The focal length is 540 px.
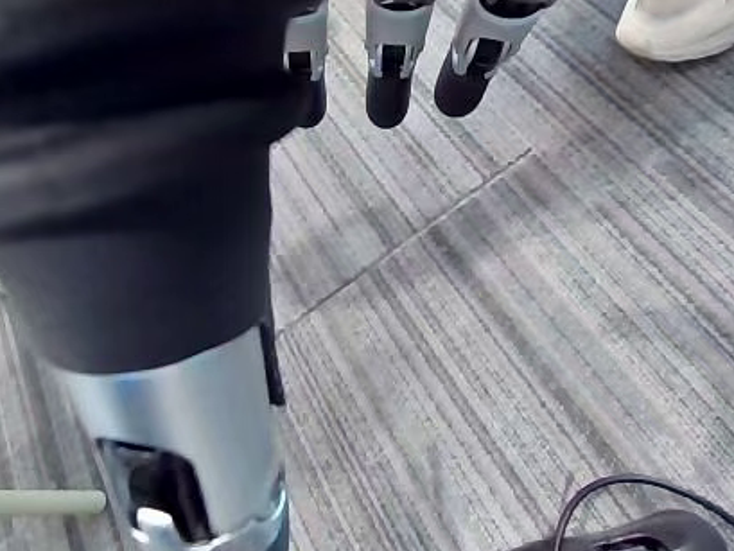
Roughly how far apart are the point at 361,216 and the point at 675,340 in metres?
0.296

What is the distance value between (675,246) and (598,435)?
0.543ft

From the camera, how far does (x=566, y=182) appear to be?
521 millimetres

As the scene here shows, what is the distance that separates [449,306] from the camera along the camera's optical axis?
1.704 feet

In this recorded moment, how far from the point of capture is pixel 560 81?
552 mm

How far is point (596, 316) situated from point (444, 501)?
0.199 meters

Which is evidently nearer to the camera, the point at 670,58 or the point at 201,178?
the point at 201,178

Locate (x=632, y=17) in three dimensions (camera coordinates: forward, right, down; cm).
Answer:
(52.4, 24.0, -23.7)

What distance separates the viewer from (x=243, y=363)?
7.2 centimetres

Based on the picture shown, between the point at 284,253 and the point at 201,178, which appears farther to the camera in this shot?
the point at 284,253

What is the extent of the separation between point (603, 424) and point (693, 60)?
332 millimetres

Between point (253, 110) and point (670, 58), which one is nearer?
point (253, 110)

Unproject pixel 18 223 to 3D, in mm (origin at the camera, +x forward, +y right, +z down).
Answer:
(56, -39, -6)

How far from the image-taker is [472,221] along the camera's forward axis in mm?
536

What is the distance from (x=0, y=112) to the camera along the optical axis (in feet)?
0.166

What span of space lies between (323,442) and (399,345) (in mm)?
116

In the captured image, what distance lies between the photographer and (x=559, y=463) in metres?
0.456

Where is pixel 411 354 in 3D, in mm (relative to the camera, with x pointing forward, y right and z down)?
(518, 39, 73)

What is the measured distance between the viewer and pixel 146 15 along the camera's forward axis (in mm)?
50

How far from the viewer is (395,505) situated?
0.484 meters

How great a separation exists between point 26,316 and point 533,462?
45.6 cm
